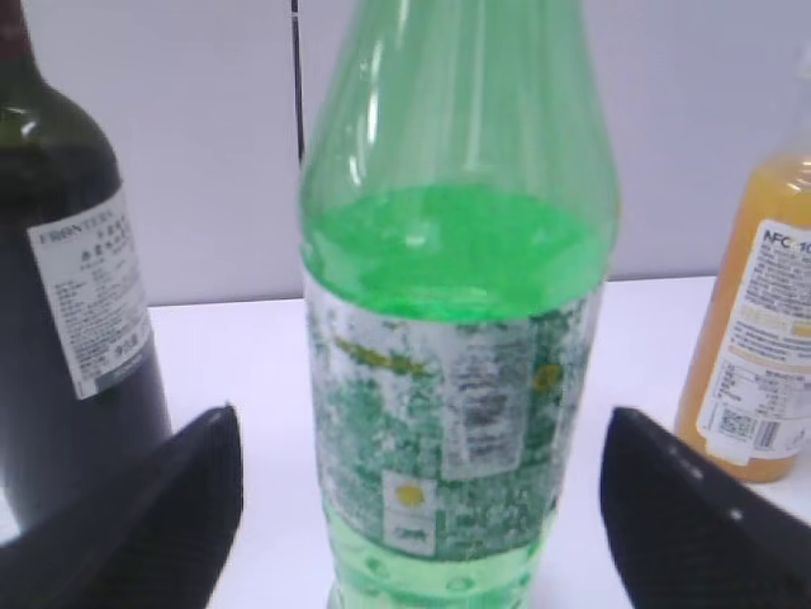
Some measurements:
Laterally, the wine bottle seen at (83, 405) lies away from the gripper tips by 4.2 inches to the left.
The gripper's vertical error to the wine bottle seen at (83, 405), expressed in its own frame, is 1.3 inches down.
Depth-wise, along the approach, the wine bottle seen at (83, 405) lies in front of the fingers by 2.9 inches.
